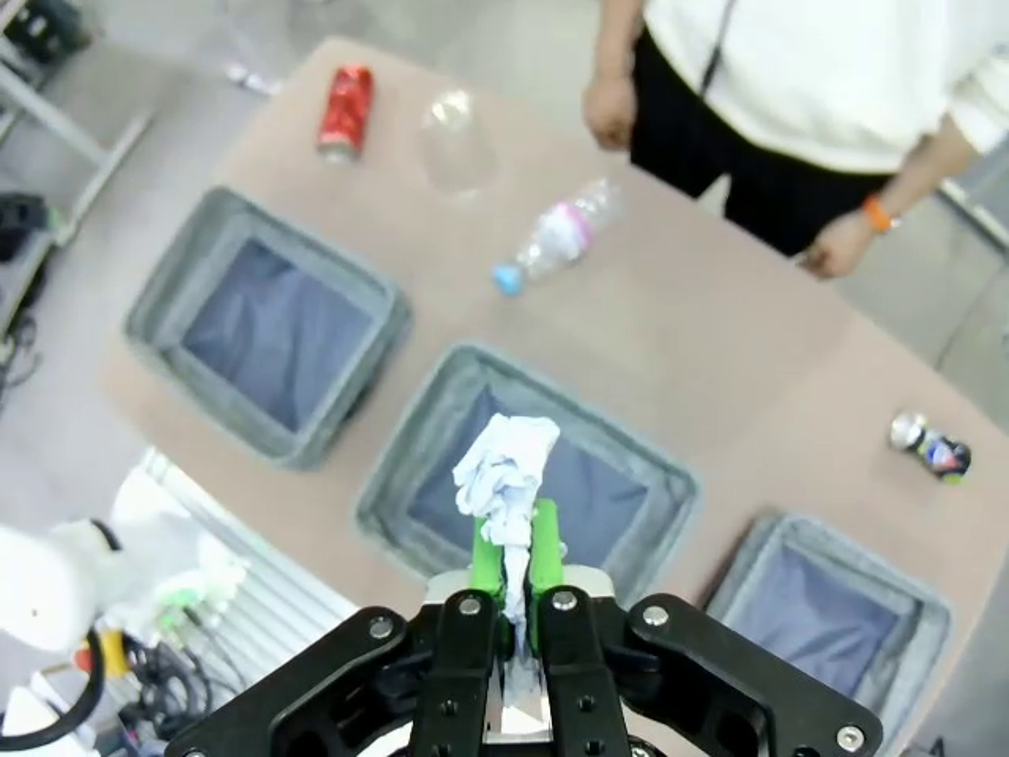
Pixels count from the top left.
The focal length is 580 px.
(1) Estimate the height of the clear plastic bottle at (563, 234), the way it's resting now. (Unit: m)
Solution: 0.051 meters
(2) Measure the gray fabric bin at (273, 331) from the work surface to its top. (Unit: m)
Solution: 0.086 meters
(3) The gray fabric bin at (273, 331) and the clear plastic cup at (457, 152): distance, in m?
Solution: 0.301 meters
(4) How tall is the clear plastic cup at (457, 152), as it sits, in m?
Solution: 0.109 meters
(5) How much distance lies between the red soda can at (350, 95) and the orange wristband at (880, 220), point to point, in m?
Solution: 0.676 meters
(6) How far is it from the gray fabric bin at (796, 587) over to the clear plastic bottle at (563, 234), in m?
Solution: 0.468 meters
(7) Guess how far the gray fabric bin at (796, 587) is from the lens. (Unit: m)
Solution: 0.562 meters
